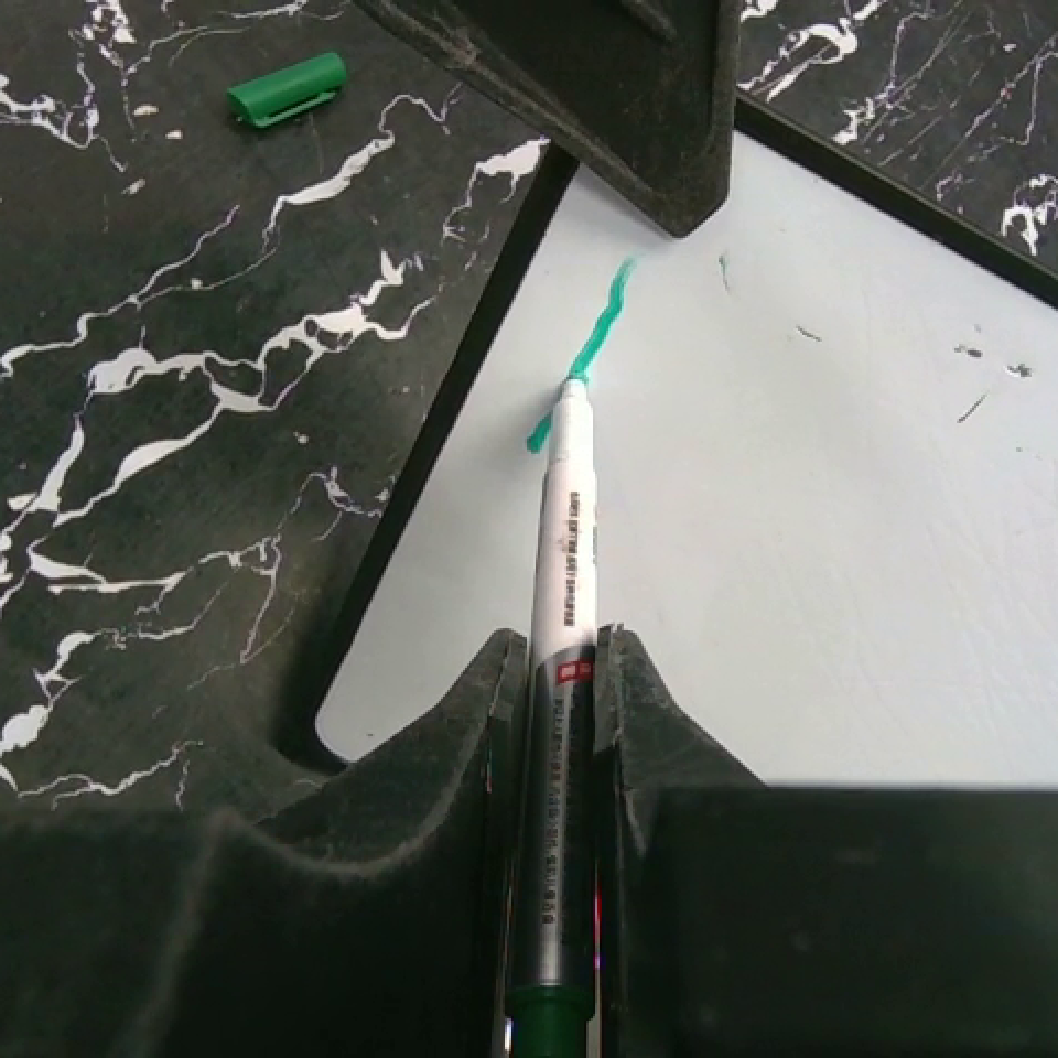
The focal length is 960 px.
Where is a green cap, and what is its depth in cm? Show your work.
Position in the image: (303, 87)
Edges: (235, 112), (344, 71)
Apparent size = √((344 − 235)² + (112 − 71)²) = 116 px
Actual size ≈ 4.2 cm
Distance from the camera = focal length × actual size ÷ apparent size = 960 × 4.2 ÷ 116 = 34.8 cm
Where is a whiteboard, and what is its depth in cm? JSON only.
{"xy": [984, 571], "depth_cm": 22.6}
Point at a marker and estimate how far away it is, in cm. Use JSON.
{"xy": [554, 876], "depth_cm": 11.1}
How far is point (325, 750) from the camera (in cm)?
27.9
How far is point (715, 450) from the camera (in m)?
0.207
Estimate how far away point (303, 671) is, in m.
0.301
